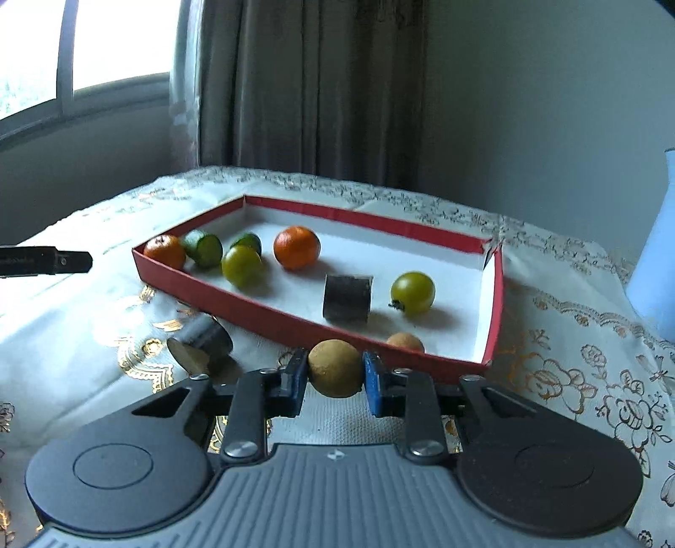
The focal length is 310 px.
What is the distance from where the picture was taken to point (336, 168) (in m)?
0.983

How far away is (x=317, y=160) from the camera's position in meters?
0.946

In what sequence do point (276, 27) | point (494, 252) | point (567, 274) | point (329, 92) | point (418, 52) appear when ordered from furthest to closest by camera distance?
point (418, 52) → point (329, 92) → point (276, 27) → point (567, 274) → point (494, 252)

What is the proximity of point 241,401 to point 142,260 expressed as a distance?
236 millimetres

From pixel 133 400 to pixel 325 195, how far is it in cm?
42.1

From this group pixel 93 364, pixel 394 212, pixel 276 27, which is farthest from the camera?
pixel 276 27

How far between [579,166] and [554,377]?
0.917 meters

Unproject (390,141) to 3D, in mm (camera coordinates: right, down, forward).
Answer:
(214, -539, 1133)

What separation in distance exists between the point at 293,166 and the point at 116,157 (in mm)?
558

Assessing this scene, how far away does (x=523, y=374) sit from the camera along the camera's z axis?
19.1cm

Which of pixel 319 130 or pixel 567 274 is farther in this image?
pixel 319 130

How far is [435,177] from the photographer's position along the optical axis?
3.832ft

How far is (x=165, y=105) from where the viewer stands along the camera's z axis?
2.423 ft

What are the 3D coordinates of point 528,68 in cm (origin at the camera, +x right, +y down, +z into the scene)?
(64.0, -70.0, 71.9)

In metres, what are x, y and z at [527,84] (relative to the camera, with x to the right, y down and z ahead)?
(0.636, -0.650, 0.748)

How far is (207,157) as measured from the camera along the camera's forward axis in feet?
2.443

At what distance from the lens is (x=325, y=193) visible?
517mm

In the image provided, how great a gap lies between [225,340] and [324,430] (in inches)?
3.21

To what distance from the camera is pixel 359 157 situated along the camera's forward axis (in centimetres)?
108.8

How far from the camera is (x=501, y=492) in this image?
40mm

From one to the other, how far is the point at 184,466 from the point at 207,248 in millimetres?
263

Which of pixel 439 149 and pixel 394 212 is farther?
pixel 439 149

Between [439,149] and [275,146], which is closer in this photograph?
[275,146]
